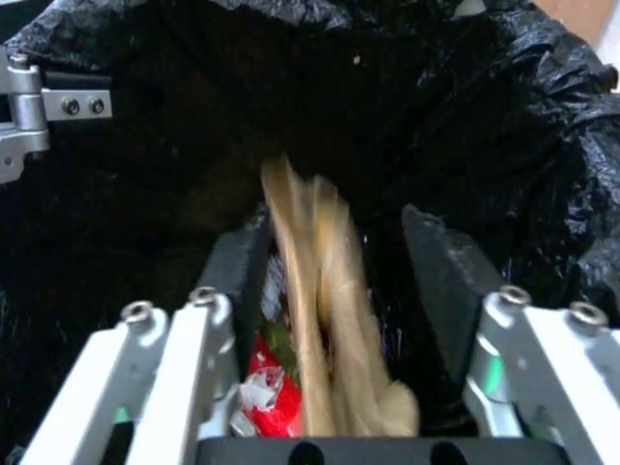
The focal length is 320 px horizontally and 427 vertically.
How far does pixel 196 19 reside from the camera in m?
0.177

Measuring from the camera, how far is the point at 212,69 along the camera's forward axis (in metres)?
0.195

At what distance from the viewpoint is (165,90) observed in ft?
0.623

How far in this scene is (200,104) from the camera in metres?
0.204

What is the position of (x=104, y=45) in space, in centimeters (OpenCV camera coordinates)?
(-10.5, -7.1, 16.0)

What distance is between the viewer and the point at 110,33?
0.525 feet

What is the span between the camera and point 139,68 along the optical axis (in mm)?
178

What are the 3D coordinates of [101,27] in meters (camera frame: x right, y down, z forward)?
(-0.105, -0.076, 0.157)

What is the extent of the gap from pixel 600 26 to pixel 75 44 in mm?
676

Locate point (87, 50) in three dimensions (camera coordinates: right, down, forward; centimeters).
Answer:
(-11.0, -6.7, 15.5)

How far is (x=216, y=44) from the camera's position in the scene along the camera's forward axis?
0.186 metres

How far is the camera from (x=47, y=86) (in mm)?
139

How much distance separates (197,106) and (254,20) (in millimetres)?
56

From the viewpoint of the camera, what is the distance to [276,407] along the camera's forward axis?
0.783 ft
